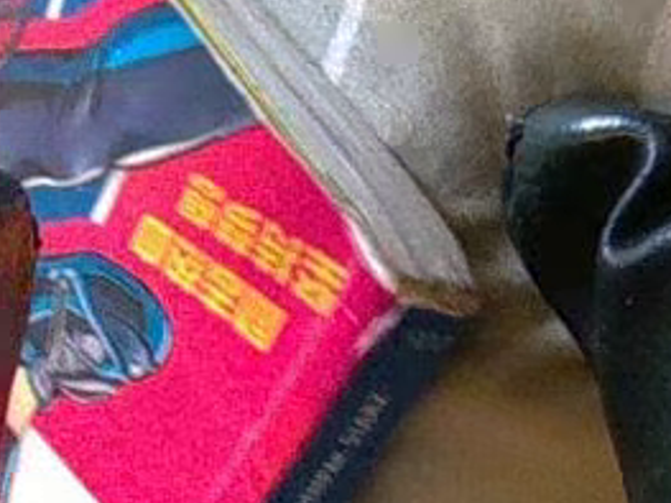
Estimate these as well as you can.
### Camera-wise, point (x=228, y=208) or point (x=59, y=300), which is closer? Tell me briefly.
Point (x=228, y=208) is closer to the camera.

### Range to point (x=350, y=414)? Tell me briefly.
Somewhere near 11 centimetres.

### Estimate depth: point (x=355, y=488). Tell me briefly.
That's 12 centimetres.

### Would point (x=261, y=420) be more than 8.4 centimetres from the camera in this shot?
Yes

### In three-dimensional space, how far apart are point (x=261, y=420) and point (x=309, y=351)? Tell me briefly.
1 centimetre

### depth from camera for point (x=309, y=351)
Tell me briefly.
11 centimetres, roughly.

